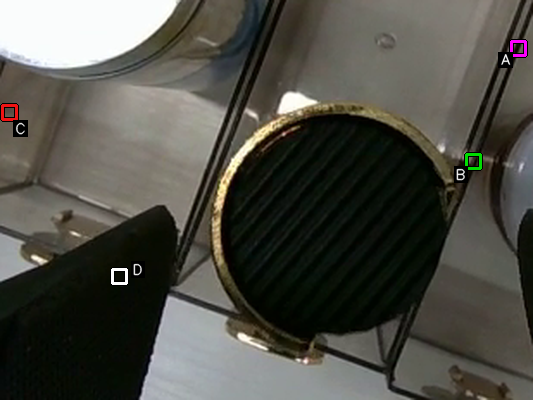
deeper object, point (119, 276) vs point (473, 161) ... point (473, 161)
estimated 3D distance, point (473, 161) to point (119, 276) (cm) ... 18.9
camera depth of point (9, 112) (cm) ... 29.6
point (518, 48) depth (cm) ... 26.5
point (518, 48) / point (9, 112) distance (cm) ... 21.3
